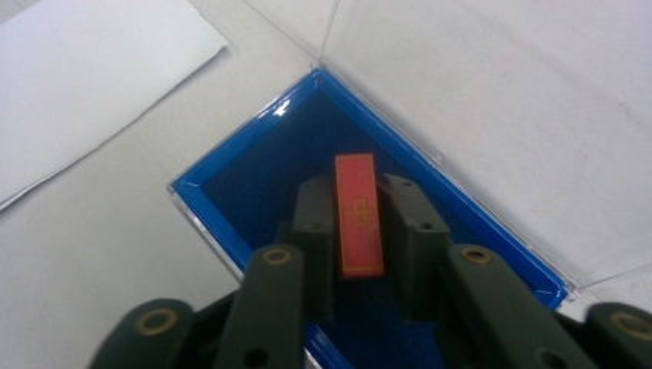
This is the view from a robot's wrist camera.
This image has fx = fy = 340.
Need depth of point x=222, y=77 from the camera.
Looks like 0.169 meters.

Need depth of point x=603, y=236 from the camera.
Looks like 0.140 meters.

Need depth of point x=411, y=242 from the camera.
Looks like 0.073 meters.

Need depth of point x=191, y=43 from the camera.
Looks like 0.174 meters.

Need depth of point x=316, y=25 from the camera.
Looks like 0.178 meters.

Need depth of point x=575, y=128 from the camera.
Looks like 0.155 meters.

